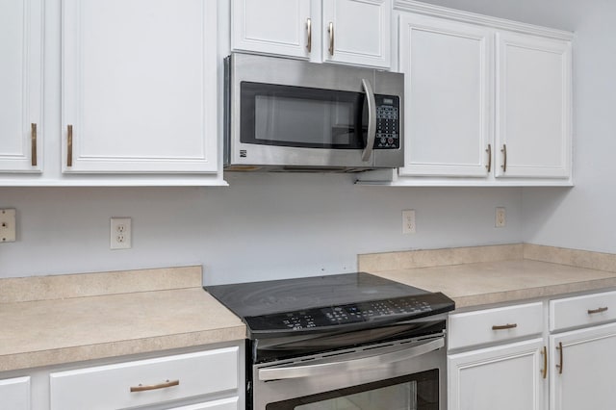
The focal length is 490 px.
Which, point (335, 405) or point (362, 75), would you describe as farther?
point (362, 75)

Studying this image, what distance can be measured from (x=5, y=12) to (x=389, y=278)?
1.67m

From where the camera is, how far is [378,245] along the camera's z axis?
91.6 inches

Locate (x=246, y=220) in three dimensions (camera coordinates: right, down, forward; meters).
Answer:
(-0.25, 0.07, 2.03)

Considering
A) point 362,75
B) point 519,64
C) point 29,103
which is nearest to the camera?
point 29,103

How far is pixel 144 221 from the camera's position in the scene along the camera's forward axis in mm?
1867

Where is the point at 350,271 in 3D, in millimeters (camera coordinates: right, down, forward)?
(197, 307, 2260)

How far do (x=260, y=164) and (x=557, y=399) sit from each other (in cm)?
157

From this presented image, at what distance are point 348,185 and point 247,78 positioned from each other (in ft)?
2.61

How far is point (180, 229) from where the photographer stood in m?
1.92

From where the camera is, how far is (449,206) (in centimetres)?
252

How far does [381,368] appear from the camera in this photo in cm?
160

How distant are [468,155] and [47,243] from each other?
171cm

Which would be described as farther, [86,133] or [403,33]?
[403,33]

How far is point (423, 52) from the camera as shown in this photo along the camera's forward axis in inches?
80.7

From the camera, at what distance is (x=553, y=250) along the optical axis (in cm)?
257

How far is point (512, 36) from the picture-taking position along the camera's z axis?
89.0 inches

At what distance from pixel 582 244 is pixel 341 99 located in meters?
1.51

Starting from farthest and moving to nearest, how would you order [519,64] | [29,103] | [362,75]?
[519,64] → [362,75] → [29,103]

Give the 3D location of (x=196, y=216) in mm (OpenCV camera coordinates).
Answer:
(-440, 44, 1947)

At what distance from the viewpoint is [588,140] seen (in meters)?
2.39

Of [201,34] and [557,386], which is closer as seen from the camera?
[201,34]

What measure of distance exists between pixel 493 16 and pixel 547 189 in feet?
3.07
